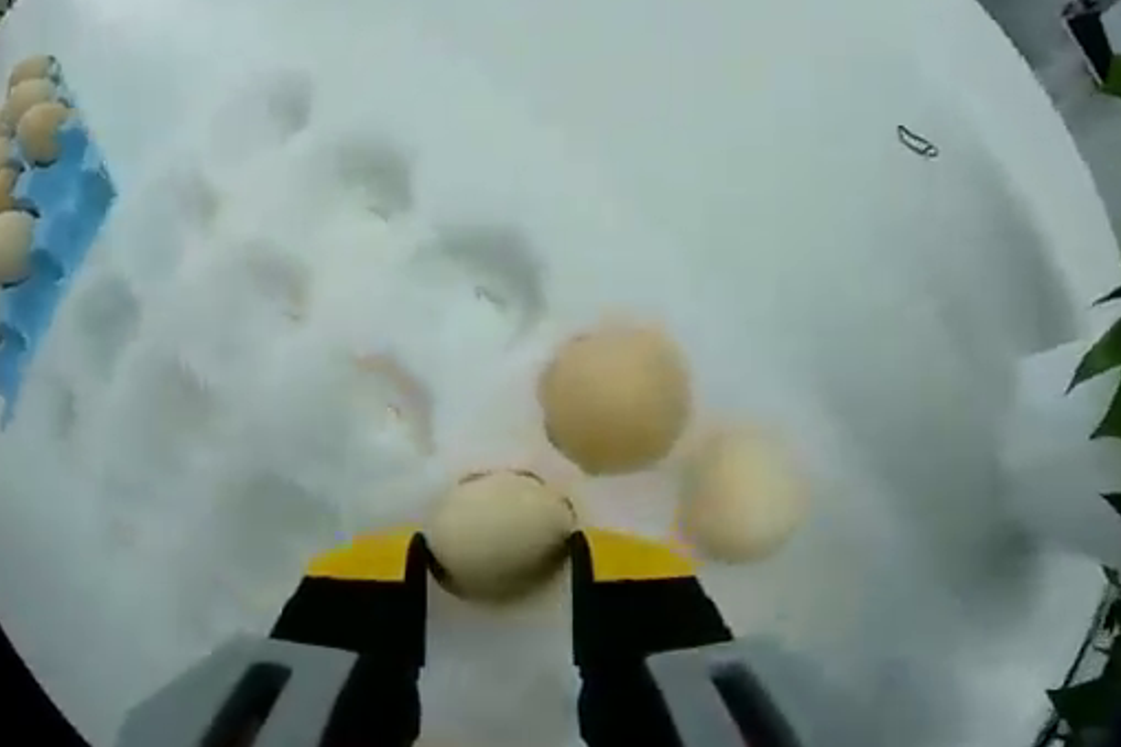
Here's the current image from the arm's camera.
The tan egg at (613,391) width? 0.041 m
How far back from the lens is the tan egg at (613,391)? 0.116 m
